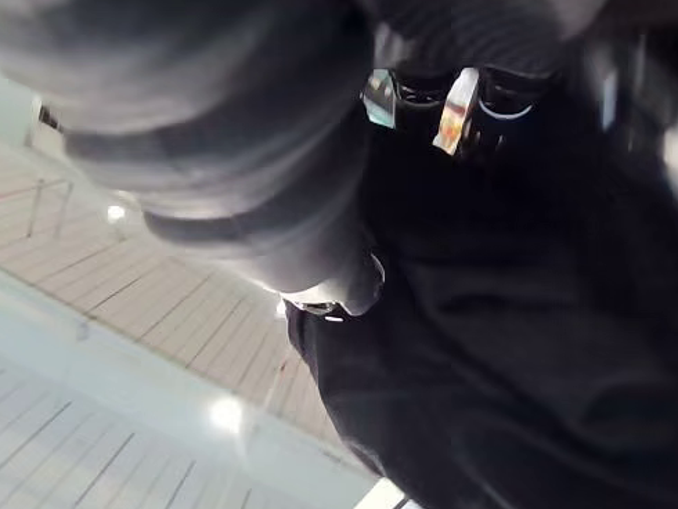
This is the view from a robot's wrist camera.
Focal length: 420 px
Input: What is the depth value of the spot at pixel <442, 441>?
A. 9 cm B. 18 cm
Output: A.
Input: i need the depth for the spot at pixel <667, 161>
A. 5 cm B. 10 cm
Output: B.
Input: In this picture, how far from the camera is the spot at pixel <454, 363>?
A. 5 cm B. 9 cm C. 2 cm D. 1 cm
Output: B.
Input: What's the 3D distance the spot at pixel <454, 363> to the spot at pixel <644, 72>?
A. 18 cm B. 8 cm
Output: B.
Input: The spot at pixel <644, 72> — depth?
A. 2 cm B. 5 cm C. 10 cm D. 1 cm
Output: C.
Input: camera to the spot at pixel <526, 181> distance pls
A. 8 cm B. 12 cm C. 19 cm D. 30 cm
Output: B.
